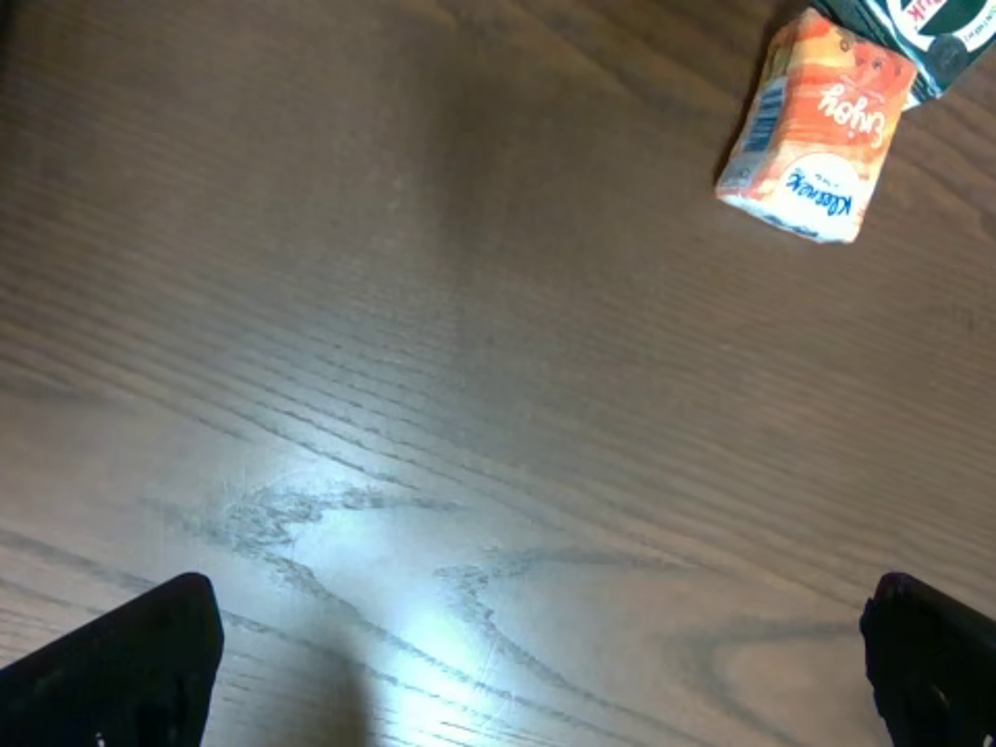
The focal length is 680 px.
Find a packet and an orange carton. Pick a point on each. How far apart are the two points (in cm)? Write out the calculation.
Packet: at (943, 32), depth ≈ 25.4 cm
Orange carton: at (801, 175), depth ≈ 25.1 cm
Gap in the image plane ≈ 7.9 cm
Depth gap = 25.4 - 25.1 = 0.3 cm
Distance = √(gap in the image plane² + depth gap²) = √(7.9² + 0.3²) = 7.9 cm
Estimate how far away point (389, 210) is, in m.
0.262
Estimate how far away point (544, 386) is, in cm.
28.2
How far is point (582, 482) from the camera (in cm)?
29.0
